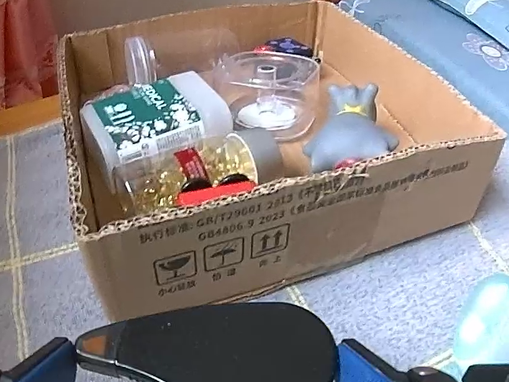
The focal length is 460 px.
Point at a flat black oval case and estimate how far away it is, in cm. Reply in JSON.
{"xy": [221, 355], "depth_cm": 13.8}
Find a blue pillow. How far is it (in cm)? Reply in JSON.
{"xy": [490, 17], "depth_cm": 79.2}
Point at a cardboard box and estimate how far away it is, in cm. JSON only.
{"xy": [274, 241], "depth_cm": 22.5}
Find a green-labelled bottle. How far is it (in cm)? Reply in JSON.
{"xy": [149, 120], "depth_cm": 26.7}
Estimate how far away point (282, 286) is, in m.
0.255
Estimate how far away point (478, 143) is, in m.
0.224
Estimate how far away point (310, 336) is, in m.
0.142
